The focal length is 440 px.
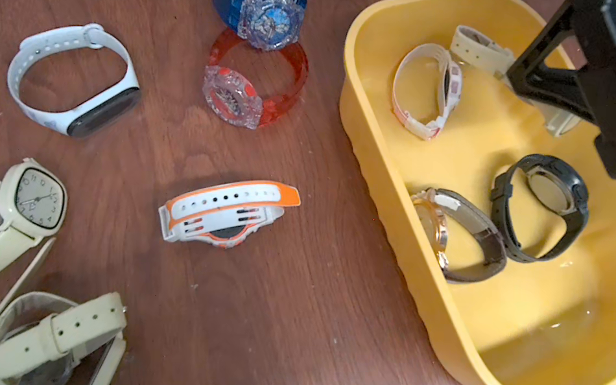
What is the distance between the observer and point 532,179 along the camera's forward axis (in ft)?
0.991

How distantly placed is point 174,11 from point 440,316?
0.839ft

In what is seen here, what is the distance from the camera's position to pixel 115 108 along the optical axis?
27.2 cm

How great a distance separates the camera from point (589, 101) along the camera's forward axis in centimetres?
15.6

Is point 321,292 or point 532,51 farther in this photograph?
point 321,292

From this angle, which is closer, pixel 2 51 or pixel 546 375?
pixel 546 375

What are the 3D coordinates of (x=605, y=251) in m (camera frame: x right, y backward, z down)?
(0.207, -0.282, 0.038)

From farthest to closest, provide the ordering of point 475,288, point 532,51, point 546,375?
point 475,288 → point 546,375 → point 532,51

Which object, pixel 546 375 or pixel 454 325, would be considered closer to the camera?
pixel 454 325

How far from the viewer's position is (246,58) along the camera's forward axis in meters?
0.307

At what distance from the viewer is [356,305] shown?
0.880 feet

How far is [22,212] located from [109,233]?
42 millimetres

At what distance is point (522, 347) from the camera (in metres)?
0.270

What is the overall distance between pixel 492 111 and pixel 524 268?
0.373ft

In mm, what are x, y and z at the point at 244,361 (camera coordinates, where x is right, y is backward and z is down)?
(-32, -251, 85)

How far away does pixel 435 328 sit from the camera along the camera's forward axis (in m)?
0.241

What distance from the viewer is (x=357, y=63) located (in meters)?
0.293

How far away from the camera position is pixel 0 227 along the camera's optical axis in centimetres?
22.7

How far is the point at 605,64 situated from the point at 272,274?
0.197m

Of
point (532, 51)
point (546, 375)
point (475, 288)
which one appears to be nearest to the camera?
point (532, 51)

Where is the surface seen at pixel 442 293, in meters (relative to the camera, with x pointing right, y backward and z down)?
(0.068, -0.214, 0.047)

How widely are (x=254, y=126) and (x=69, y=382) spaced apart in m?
0.157
